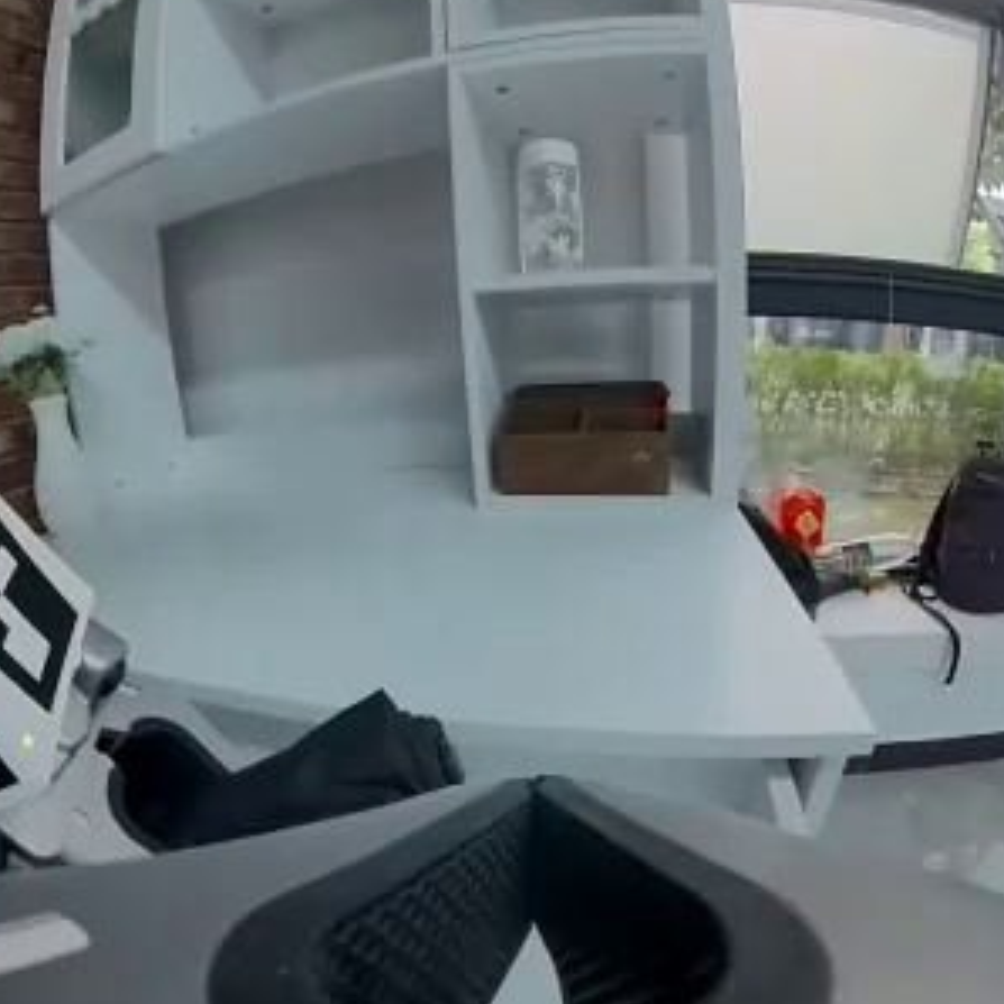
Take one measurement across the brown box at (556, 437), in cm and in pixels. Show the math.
Actual span ≈ 19.3 cm
Edge pixels: (493, 437), (668, 437)
Span in the image = 668 - 493 = 175 px
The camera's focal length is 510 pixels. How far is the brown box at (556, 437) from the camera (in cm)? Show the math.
Distance from the camera = focal length · actual span / span in the image = 510 · 19.3 / 175 = 56.2 cm
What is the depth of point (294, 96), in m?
0.446
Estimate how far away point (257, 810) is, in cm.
18.5
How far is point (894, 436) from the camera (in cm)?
120.9
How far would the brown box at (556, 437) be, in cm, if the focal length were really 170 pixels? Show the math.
Distance from the camera = focal length · actual span / span in the image = 170 · 19.3 / 175 = 18.7 cm
